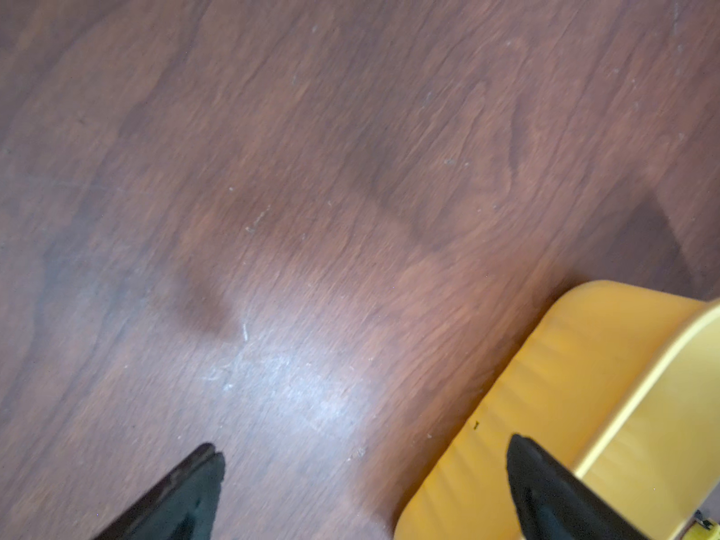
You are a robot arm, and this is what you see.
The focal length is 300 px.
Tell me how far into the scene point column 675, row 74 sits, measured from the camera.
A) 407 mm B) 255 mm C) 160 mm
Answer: C
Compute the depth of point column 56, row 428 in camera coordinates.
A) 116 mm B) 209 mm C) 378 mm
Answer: A
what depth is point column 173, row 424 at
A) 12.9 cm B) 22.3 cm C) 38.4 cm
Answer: A
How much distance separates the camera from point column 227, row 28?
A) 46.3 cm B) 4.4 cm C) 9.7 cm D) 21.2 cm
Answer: C
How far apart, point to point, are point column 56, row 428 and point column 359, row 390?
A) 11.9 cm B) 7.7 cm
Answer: A
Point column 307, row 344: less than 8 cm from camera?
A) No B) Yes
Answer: A
